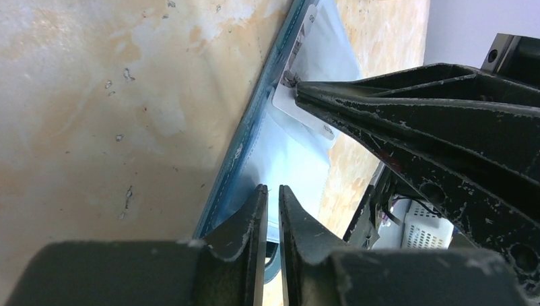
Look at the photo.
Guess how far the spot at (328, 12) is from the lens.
approx. 18.2 centimeters

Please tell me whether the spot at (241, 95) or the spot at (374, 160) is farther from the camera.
the spot at (374, 160)

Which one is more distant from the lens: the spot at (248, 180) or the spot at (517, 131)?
the spot at (248, 180)

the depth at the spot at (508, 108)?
approx. 8.8 centimeters

